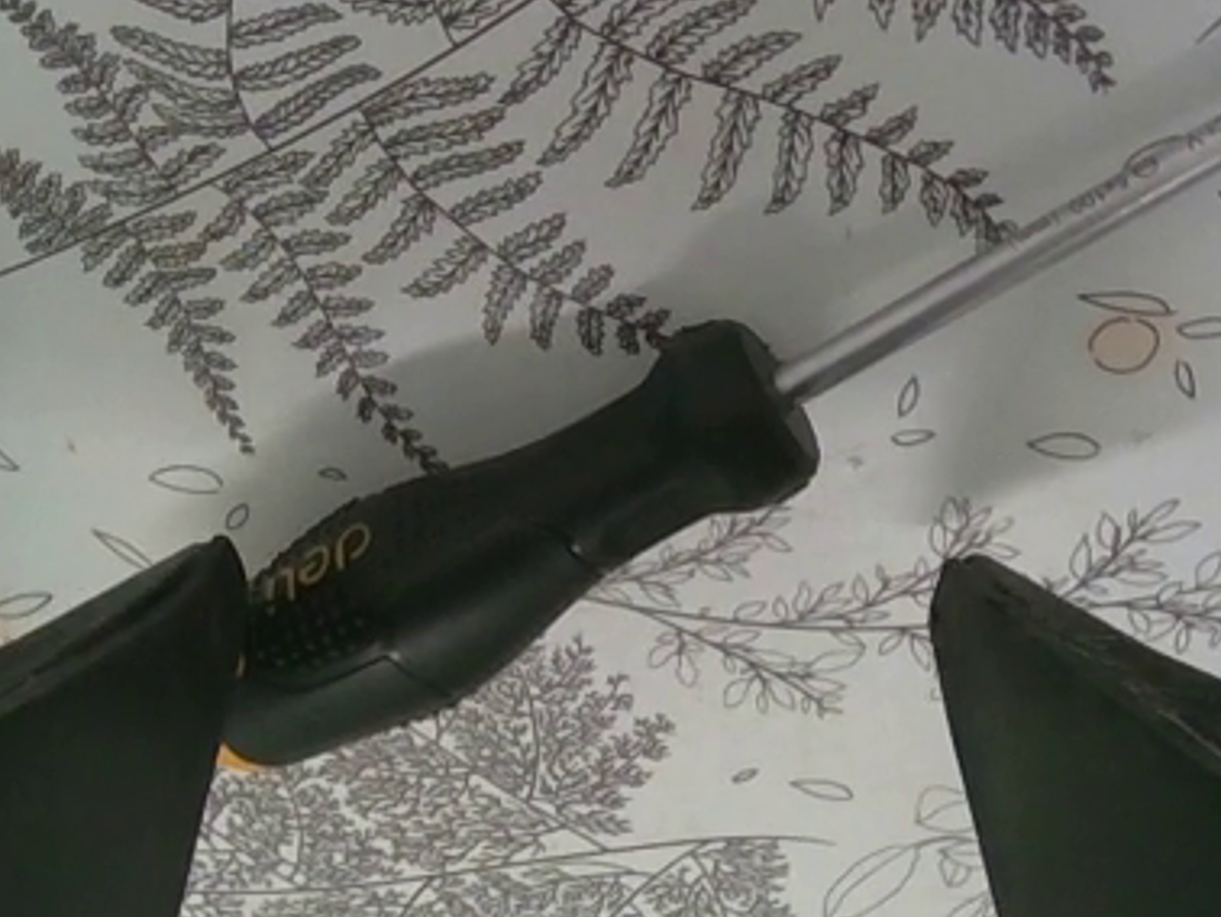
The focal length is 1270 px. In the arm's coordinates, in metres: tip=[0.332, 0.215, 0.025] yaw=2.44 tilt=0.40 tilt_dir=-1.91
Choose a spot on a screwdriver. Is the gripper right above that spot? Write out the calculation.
Screwdriver: at (499, 556)
Spot straight below the gripper: (582, 580)
Gap right in the image ≈ -0.008 m
Gap up in the image ≈ 0.006 m
Image right, in the arm's axes = (cos(yaw), sin(yaw)) = (cos(2.44), sin(2.44)) = (-0.764, 0.645)
Image up, in the arm's axes = (-sin(yaw), cos(yaw)) = (-0.645, -0.764)
Move = gap right × image right + gap up × image up = -0.008 × (-0.764, 0.645) + 0.006 × (-0.645, -0.764) = (0.002, -0.010) m
Target = tip + move = (0.332, 0.215) + (0.002, -0.010) = (0.334, 0.205) m
Length of the move = √(0.002² + (-0.010)²) = 0.010 m
Lined up (within 0.02 m)? 0.010 < 0.02, so yes
